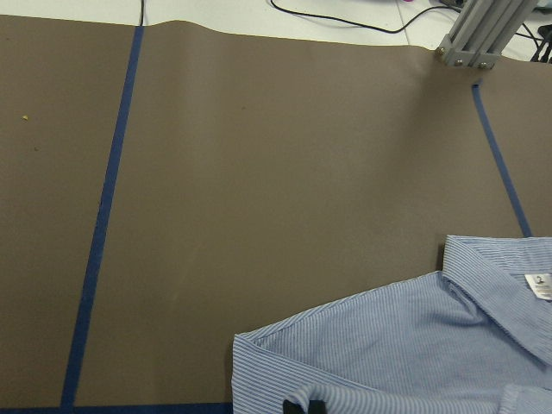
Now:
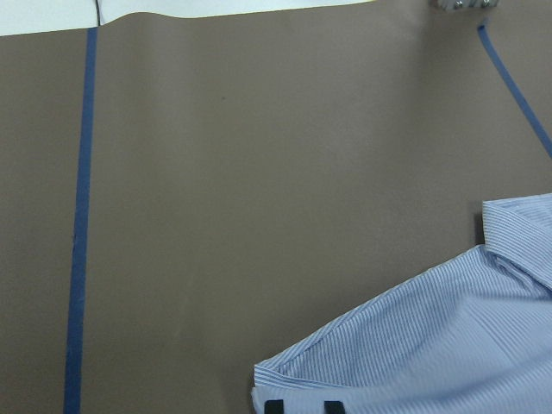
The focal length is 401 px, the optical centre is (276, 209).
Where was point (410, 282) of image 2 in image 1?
[375, 290]
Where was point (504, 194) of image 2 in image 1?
[467, 232]
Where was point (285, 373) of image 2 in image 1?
[259, 345]
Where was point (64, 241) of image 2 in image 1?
[90, 206]
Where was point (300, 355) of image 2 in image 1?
[273, 334]
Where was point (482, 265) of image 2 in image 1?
[437, 287]
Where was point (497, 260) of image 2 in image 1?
[450, 285]
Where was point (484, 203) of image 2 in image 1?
[448, 236]
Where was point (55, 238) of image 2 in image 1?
[83, 202]
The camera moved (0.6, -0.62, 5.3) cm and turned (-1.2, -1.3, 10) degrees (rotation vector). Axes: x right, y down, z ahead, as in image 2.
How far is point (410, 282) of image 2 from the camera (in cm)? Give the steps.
Same point in image 1: (375, 290)
Lens distortion: small
With the camera's turn undone = (375, 290) rotated by (1.2, 1.3, -10) degrees = (396, 263)
Disparity in y = 263 − 282 = -19 px
Pixels from centre = 263 − 209 = 54 px
Depth = (focal length × move down − pixels from centre × move ahead) ÷ disparity = (401 × (-0.62) − 54 × 5.3) ÷ (-19) = (-248.62 − 286.2) ÷ (-19) = -534.82 ÷ (-19) = 28.1 cm
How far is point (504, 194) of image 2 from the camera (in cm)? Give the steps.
Same point in image 1: (467, 232)
Lens distortion: small
With the camera's turn undone = (467, 232) rotated by (1.2, 1.3, -10) degrees = (479, 189)
Disparity in x = 479 − 504 = -25 px
Pixels from centre = 479 − 276 = 203 px
Depth = (focal length × move right − pixels from centre × move ahead) ÷ disparity = (401 × 0.6 − 203 × 5.3) ÷ (-25) = (240.6 − 1075.9) ÷ (-25) = -835.3 ÷ (-25) = 33.4 cm
